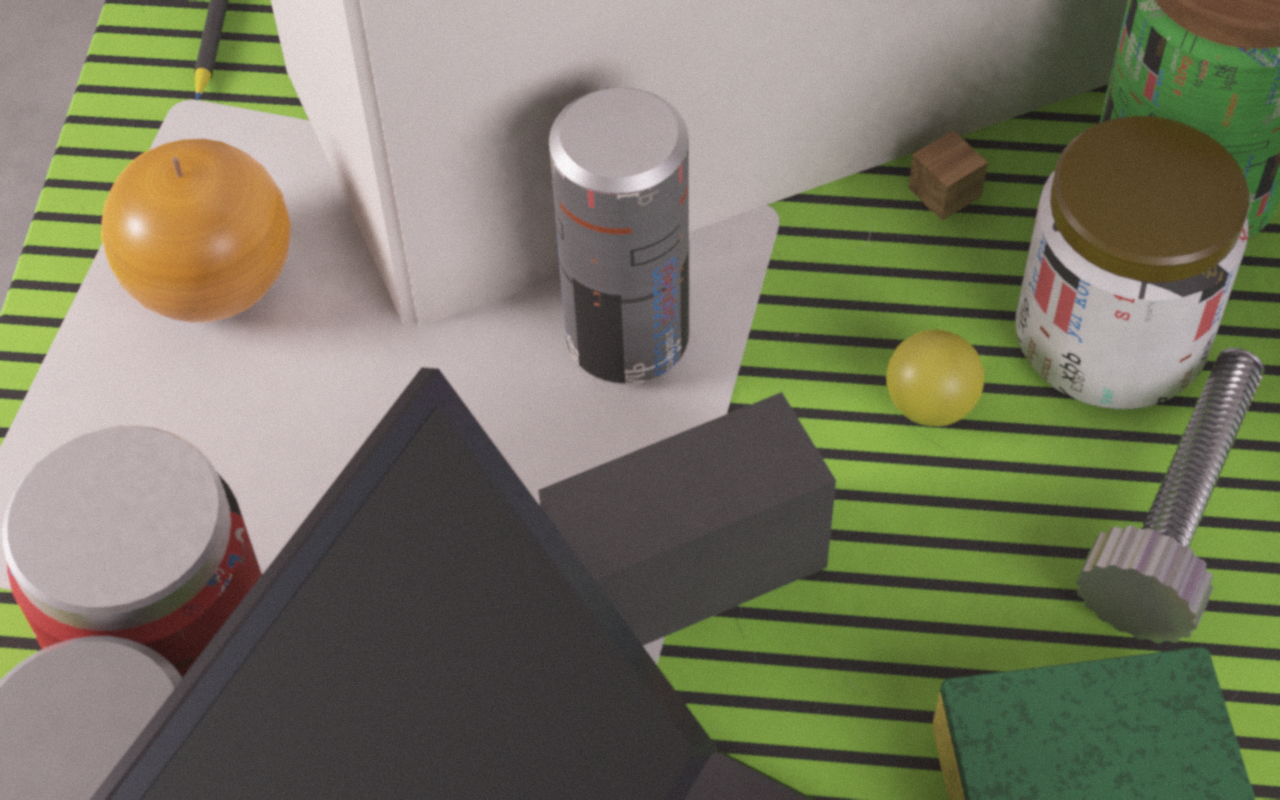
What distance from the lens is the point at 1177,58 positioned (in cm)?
84.9

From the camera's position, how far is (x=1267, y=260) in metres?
0.939

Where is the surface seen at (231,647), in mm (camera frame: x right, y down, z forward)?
(-121, 73, 633)

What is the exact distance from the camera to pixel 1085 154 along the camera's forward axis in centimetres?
84.3

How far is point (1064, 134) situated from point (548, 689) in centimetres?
40.3

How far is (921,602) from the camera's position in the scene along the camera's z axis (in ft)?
2.778

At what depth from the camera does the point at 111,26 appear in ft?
3.390

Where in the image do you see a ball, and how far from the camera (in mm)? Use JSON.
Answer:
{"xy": [935, 377], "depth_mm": 863}

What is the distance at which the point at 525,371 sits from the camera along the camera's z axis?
2.994 feet

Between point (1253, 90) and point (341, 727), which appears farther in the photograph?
point (1253, 90)

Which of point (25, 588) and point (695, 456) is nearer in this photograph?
point (25, 588)

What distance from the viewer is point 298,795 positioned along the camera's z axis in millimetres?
655

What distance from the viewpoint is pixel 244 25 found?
3.385ft

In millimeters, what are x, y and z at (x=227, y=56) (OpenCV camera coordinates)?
(-197, -164, 1021)

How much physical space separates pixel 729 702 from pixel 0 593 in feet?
0.969

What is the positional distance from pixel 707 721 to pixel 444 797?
0.150 m

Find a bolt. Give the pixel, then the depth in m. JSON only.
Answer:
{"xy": [1157, 556], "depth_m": 0.802}

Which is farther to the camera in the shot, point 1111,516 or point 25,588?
point 1111,516

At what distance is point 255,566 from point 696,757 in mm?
177
